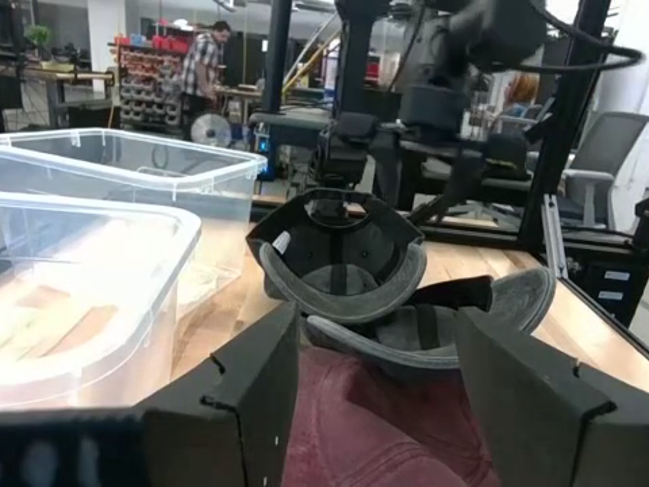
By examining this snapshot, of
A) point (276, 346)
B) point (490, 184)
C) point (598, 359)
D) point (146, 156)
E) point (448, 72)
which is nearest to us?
point (276, 346)

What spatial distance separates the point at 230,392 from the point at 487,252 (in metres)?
0.947

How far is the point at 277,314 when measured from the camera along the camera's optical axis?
93 mm

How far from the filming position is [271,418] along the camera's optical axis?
0.073 metres

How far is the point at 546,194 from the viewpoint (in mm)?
937

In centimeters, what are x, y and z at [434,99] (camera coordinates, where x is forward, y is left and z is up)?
(37.9, -9.7, 12.6)

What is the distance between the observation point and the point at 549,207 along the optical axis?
2.999 ft

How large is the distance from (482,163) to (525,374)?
0.370 meters

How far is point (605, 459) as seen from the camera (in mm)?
57

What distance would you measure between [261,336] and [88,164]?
493 millimetres

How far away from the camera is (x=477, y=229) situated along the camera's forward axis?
1.026 m

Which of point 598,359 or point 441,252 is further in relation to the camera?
point 441,252

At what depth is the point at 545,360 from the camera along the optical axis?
0.247ft

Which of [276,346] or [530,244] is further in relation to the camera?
[530,244]

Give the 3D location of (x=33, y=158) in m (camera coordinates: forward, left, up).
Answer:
(0.489, 0.317, 0.092)

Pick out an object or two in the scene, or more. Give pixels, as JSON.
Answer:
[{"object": "caps", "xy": [341, 264]}]

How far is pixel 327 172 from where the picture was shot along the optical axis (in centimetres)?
73.6

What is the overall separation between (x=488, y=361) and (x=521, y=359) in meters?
0.012
